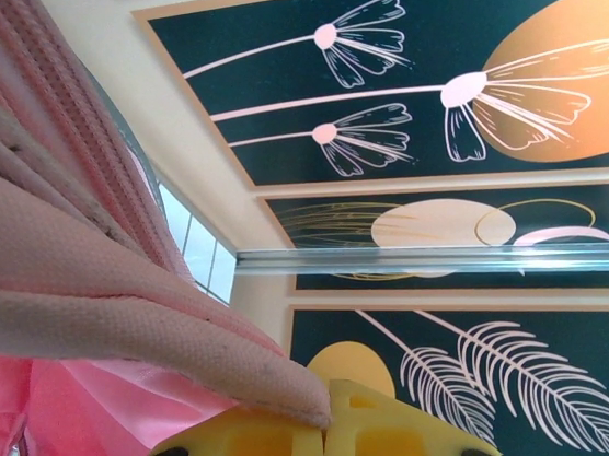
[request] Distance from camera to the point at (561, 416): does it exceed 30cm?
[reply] Yes
